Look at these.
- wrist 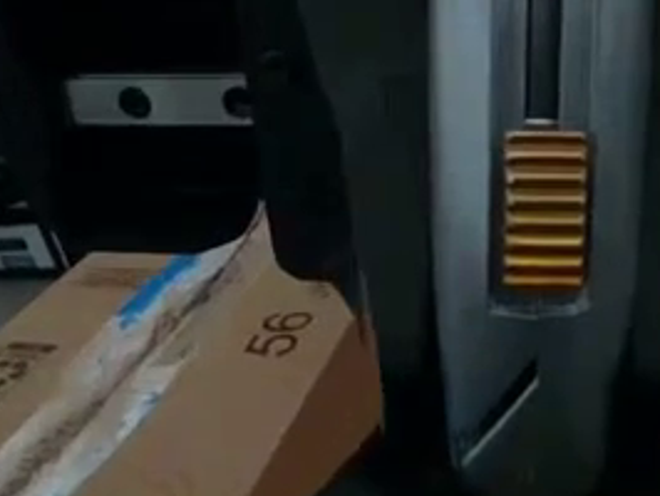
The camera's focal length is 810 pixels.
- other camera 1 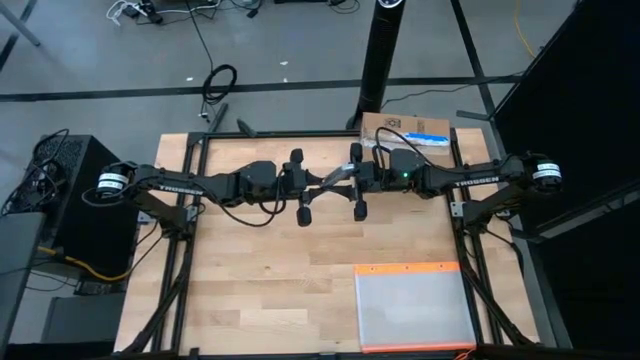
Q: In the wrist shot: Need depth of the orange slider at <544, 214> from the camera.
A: 7.2 cm
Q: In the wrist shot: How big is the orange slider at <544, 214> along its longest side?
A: 1.5 cm
